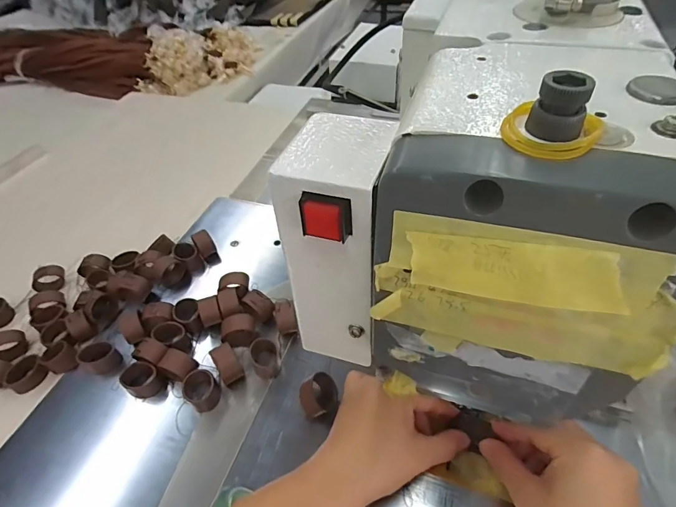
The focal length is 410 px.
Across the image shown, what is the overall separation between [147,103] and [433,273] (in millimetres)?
921

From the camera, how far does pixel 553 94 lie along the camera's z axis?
135 mm

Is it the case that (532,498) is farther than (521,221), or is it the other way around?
(532,498)

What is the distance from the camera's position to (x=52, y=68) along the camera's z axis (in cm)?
98.4

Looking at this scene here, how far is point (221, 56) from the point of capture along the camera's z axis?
104.7cm

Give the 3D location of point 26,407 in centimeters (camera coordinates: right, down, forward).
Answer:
(-27.4, 13.5, 35.8)

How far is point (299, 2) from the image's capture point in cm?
147.0

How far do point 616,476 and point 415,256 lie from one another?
195 millimetres

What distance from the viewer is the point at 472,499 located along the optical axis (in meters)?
0.287

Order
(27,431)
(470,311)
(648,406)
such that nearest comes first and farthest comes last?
(470,311)
(648,406)
(27,431)

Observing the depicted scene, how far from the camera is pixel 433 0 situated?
0.268 meters

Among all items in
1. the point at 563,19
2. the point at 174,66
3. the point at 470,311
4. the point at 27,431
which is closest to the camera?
the point at 470,311

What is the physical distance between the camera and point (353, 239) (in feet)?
0.545

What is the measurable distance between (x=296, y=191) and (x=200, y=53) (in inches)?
40.59

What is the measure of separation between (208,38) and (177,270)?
33.73 inches

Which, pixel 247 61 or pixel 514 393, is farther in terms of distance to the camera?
pixel 247 61

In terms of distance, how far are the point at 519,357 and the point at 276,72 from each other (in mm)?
1188

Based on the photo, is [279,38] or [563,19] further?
[279,38]

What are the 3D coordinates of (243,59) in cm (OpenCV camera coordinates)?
(-24.7, -50.7, 106.1)

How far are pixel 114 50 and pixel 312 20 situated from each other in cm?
61.1

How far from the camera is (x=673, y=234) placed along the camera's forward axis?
0.120 m

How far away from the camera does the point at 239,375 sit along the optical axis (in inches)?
14.01

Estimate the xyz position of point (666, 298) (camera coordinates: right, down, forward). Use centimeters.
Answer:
(10.6, 1.4, 13.1)
